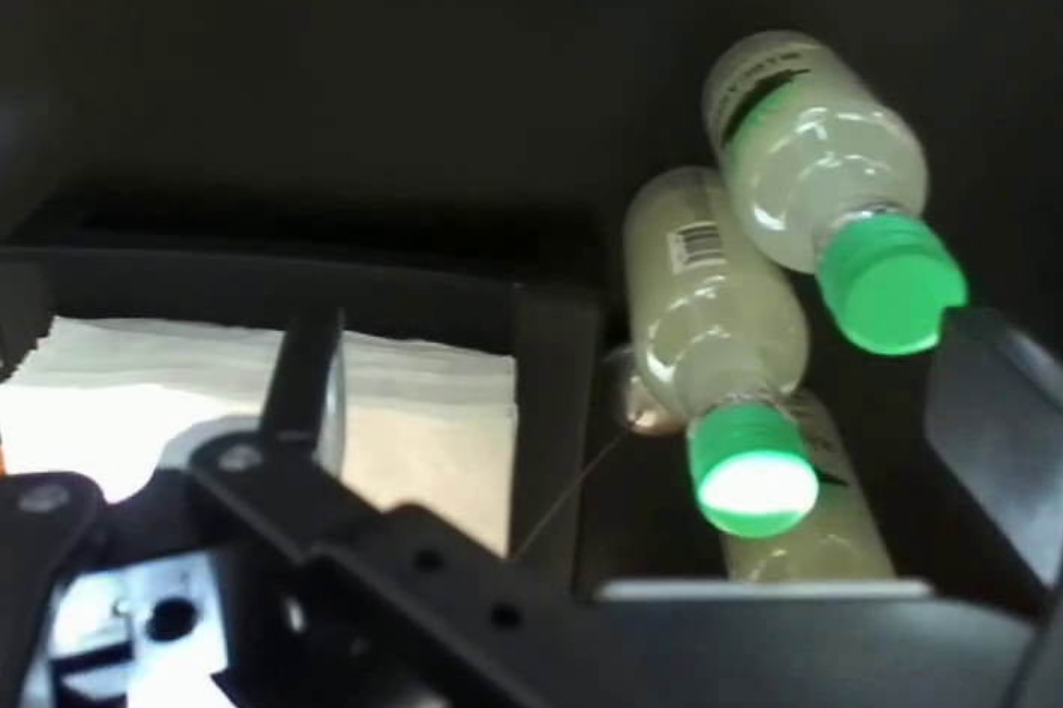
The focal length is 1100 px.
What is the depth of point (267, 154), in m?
0.405
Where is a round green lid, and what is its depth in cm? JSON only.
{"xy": [887, 268], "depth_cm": 21.7}
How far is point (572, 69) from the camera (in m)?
0.379
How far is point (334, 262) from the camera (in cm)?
37.4
